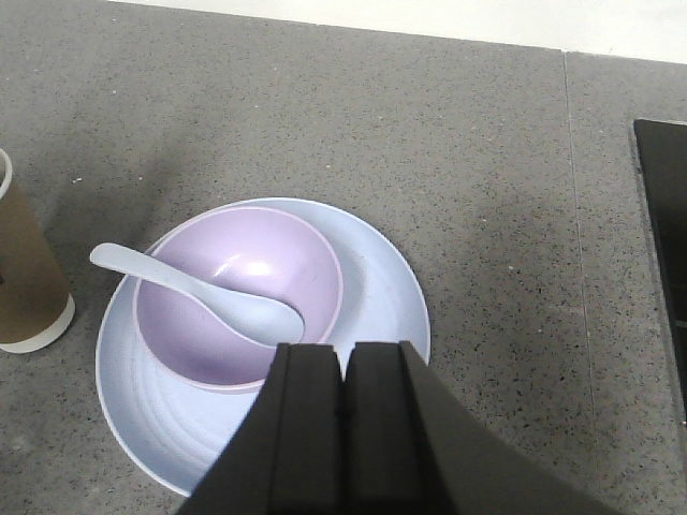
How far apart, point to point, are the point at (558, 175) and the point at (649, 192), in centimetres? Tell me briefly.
The straight-line distance between the point at (558, 175) and the point at (649, 192) is 7.5 cm.
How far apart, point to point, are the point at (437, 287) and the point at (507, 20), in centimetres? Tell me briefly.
The straight-line distance between the point at (437, 287) and the point at (507, 20) is 32.9 cm.
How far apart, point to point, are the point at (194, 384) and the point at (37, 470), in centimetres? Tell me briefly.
The straight-line distance between the point at (194, 384) and the point at (37, 470) is 12.1 cm.
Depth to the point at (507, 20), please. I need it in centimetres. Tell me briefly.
The camera is separated from the point at (507, 20) by 56.8 cm.
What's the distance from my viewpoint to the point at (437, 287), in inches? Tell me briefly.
In camera coordinates, the point at (437, 287) has a depth of 16.1 in.
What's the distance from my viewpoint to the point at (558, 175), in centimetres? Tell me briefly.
The depth of the point at (558, 175) is 47.6 cm.
